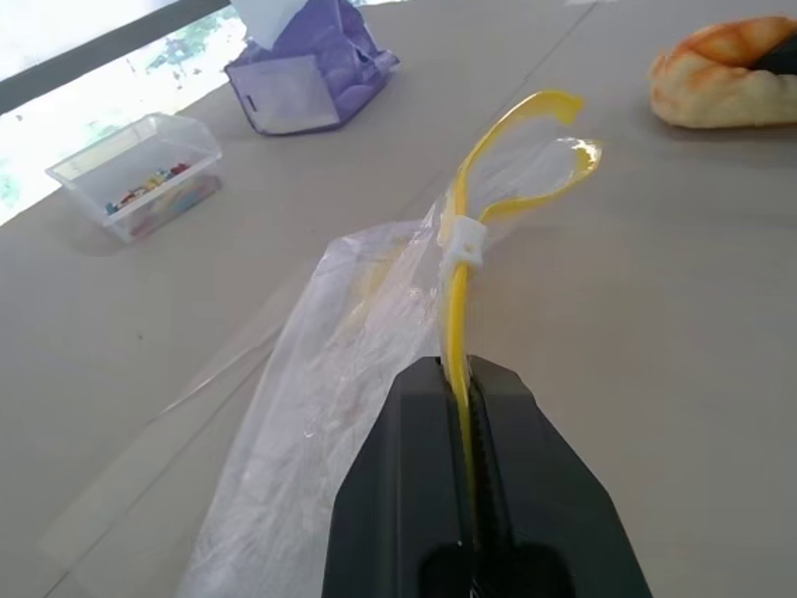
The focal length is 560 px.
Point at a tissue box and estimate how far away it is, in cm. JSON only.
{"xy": [326, 68], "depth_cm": 41.0}
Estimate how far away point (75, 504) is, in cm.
22.2
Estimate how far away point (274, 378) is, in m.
0.243
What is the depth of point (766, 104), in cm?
26.1
